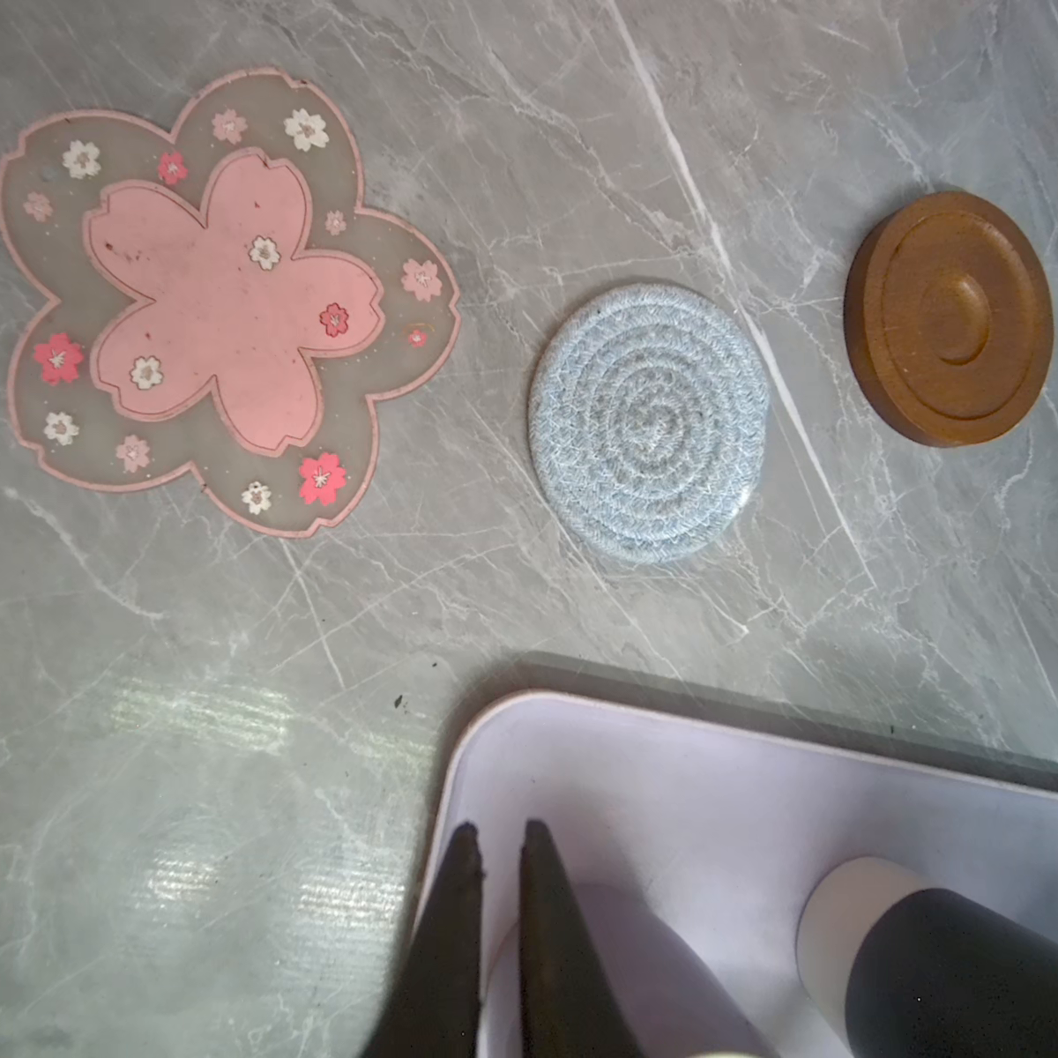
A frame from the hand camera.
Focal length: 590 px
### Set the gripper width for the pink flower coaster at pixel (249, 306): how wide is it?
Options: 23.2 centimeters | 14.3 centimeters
14.3 centimeters

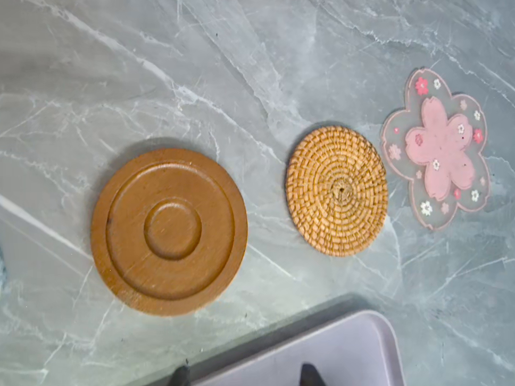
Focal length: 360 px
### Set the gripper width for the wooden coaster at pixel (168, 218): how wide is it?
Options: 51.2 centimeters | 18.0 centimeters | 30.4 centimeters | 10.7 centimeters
10.7 centimeters

